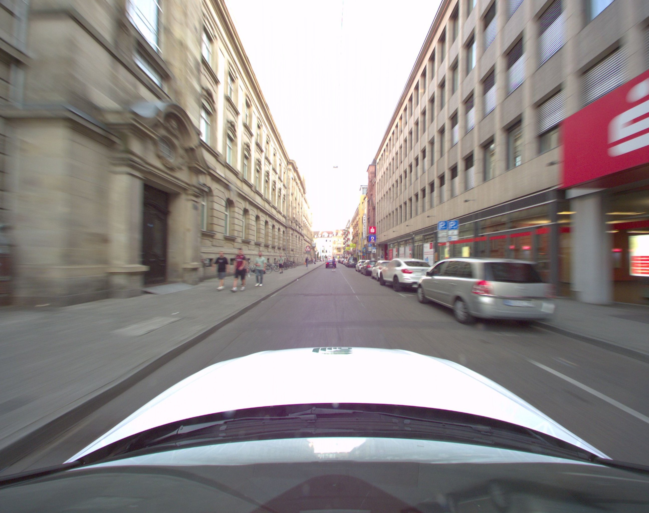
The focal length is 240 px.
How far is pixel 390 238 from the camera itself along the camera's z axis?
3177 cm

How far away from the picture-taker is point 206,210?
15239 mm

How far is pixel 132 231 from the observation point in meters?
7.77

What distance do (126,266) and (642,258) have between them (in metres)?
15.7

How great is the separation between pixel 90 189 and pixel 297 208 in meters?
41.0

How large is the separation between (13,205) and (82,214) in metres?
1.49

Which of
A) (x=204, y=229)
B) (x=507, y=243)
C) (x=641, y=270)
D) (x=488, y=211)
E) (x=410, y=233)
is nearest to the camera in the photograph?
(x=641, y=270)

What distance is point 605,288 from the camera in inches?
325

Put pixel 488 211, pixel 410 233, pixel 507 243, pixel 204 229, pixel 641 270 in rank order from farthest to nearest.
pixel 410 233
pixel 204 229
pixel 507 243
pixel 488 211
pixel 641 270

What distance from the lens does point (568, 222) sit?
28.3 feet

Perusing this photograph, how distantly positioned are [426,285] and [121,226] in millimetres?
9867

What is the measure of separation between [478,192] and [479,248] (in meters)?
2.97

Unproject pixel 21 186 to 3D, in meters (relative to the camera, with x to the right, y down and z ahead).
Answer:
(-8.01, -1.75, 6.33)

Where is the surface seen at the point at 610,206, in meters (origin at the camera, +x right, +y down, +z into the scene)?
(9.49, -1.62, 8.20)

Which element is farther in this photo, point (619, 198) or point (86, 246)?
point (619, 198)

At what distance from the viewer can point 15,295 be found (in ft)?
20.3

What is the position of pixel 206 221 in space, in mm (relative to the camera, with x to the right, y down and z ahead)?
(-7646, -2065, 15213)

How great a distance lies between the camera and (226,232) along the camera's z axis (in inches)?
729

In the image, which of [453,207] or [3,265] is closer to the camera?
[3,265]

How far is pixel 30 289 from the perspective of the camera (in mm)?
6189

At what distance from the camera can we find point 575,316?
240 inches

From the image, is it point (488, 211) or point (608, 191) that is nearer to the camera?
point (608, 191)

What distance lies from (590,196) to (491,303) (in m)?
5.99
